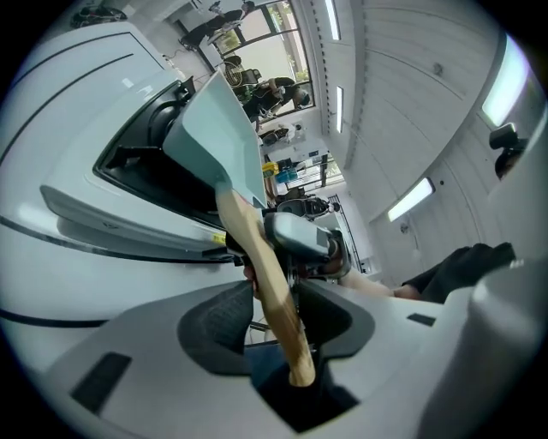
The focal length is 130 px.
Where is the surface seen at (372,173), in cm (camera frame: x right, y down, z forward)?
(235.7, -110.9, 259.9)

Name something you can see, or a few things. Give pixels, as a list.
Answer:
- wooden handle (257,249)

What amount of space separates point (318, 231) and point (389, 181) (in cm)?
293.2

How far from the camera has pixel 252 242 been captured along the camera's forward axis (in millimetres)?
96

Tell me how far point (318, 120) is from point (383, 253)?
4.647 meters

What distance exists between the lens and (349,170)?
147.95 inches

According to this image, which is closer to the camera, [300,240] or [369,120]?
[300,240]

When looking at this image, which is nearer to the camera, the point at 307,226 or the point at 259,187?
the point at 307,226

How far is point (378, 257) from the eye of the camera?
2.888 meters

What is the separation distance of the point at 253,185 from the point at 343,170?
459.0cm

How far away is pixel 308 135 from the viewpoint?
4.062m

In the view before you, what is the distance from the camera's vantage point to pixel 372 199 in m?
2.969

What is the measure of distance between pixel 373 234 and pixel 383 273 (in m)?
1.122

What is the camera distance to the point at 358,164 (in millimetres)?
3105

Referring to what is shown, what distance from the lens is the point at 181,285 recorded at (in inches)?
6.63

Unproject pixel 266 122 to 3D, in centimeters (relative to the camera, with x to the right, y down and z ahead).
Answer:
(-27.1, -333.9, 382.0)

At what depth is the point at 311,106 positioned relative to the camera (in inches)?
137.18

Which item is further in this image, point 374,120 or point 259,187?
point 374,120
